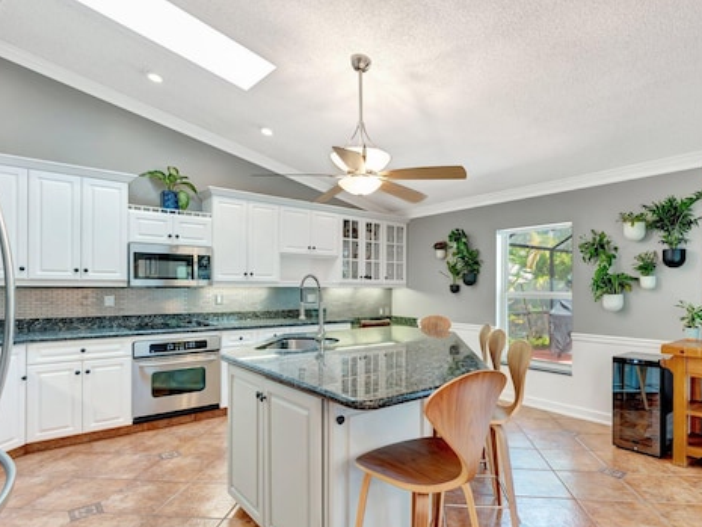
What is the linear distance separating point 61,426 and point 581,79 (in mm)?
4572

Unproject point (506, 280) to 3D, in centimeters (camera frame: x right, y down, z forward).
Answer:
(179, 20, 481)

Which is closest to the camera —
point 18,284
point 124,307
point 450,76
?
point 450,76

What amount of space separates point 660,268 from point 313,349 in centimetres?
302

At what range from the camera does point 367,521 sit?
1.79m

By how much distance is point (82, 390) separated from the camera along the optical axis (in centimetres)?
359

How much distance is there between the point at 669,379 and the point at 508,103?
245 centimetres

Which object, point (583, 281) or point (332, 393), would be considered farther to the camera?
point (583, 281)

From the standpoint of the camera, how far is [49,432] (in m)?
3.44

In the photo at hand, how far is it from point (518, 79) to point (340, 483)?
107 inches

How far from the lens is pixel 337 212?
5401 millimetres

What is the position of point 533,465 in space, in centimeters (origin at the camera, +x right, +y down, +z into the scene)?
(131, 145, 292)

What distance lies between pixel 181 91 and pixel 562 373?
4.52m

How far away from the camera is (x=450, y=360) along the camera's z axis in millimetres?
2257

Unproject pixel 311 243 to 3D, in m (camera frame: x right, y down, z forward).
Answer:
(-0.45, -0.22, 5.18)

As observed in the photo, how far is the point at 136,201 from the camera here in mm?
4478

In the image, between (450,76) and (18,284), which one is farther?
(18,284)

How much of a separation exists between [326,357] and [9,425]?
263 cm

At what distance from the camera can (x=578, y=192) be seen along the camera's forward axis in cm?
406

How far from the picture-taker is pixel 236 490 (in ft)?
7.82

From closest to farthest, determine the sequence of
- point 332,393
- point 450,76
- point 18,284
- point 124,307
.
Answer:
point 332,393
point 450,76
point 18,284
point 124,307

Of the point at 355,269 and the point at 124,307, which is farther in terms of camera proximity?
the point at 355,269

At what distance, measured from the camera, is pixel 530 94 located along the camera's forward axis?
9.93 feet
